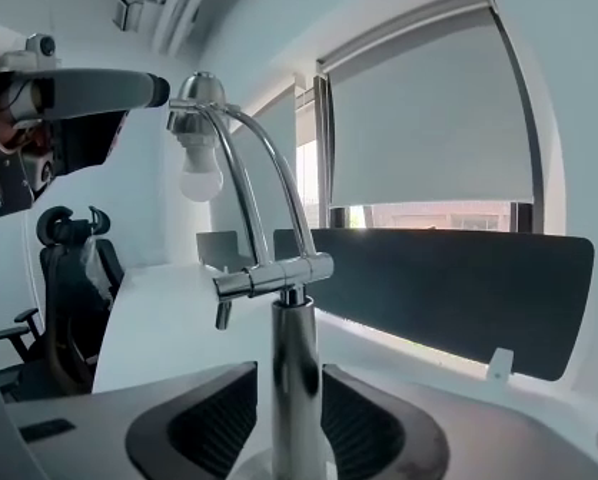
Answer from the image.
From the camera's viewpoint, is the upright lamp post at pixel column 296, row 360 closer in than the surface at column 176, row 89?
=> yes
What distance separates the surface at column 342, row 123 from the upright lamp post at pixel column 296, row 360?
=> Just about 37.6 in.
How much distance separates the camera from the surface at column 309, row 324?
=> The surface at column 309, row 324 sits about 4.3 in away.
For this image, determine the depth of the surface at column 126, row 149.
=> That's 58.5 in.
Can you tell me whether the surface at column 442, row 184 or the surface at column 342, row 123 is closer to the camera?
=> Closer: the surface at column 442, row 184
As seen in the photo, which lies farther from the camera: the surface at column 451, row 245 or the surface at column 468, row 218?
=> The surface at column 468, row 218 is more distant.
Any idea how far the surface at column 126, row 149 is from the surface at column 176, row 89?
=> I'd say 28.2 in.
